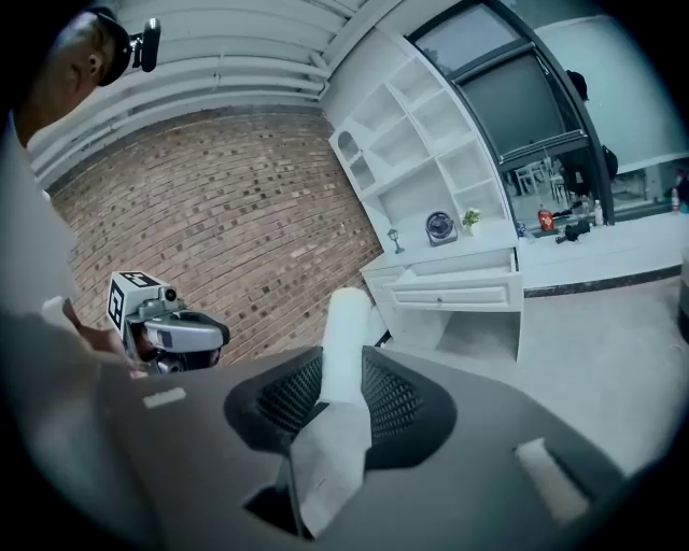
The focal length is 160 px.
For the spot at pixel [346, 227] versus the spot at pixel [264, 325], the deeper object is the spot at pixel [346, 227].
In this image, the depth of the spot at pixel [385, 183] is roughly 1.1 meters.
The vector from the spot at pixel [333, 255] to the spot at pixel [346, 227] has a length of 0.3 meters.
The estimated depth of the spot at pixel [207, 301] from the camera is 0.8 meters.
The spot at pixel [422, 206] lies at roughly 1.3 meters from the camera.
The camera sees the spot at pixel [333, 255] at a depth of 1.3 meters.
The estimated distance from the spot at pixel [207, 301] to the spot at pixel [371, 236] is 1.4 meters.
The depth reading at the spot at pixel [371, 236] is 1.6 meters.
